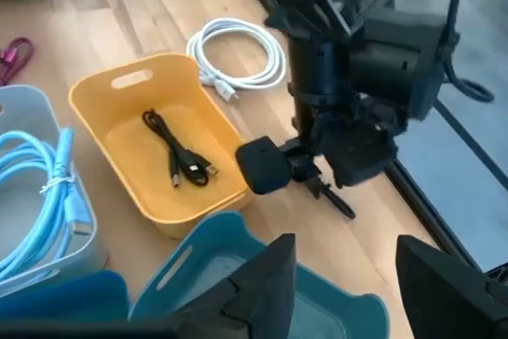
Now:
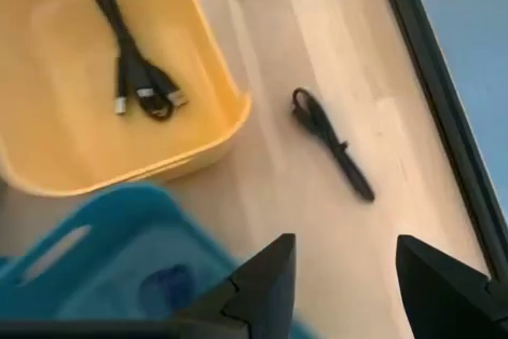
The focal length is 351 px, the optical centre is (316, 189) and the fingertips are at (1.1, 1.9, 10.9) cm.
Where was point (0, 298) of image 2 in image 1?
[148, 300]
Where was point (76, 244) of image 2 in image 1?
[184, 260]
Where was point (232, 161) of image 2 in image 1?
[256, 204]
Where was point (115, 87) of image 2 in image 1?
[169, 170]
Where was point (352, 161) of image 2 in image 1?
[336, 195]
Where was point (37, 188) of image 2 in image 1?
[158, 219]
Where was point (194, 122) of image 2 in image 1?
[224, 183]
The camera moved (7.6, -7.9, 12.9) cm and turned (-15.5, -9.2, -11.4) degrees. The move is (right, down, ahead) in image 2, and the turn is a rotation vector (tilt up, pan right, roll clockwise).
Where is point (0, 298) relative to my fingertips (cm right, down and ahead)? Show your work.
Same point in image 1: (148, 300)
Lens distortion: small
Corrected for the turn = (148, 300) rotated by (15.5, 9.2, 11.4) degrees = (210, 172)
Disparity in x = 210 - 0 = 210 px
Pixels from centre = 210 - 316 = -106 px
Depth = (focal length · move right - pixels from centre · move ahead) / disparity = (351 · 7.6 - (-106) · 12.9) / 210 = (2667.6 - (-1367.4)) / 210 = 4035 / 210 = 19.2 cm
Right of the camera ≈ -17.5 cm
Down from the camera ≈ 6.0 cm
Offset = (right, down, depth) - fingertips = (-17.5, 6.0, 19.2) - (1.1, 1.9, 10.9) = (-18.6, 4.1, 8.3) cm
Would closing now pinch that exact spot? no
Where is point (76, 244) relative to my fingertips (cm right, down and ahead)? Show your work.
Same point in image 1: (184, 260)
Lens distortion: small
Corrected for the turn = (184, 260) rotated by (15.5, 9.2, 11.4) degrees = (244, 143)
Disparity in x = 244 - 76 = 168 px
Pixels from centre = 244 - 316 = -72 px
Depth = (focal length · move right - pixels from centre · move ahead) / disparity = (351 · 7.6 - (-72) · 12.9) / 168 = (2667.6 - (-928.8)) / 168 = 3596.4 / 168 = 21.4 cm
Right of the camera ≈ -14.8 cm
Down from the camera ≈ 3.4 cm
Offset = (right, down, depth) - fingertips = (-14.8, 3.4, 21.4) - (1.1, 1.9, 10.9) = (-15.9, 1.5, 10.5) cm
Would closing now pinch that exact spot? no
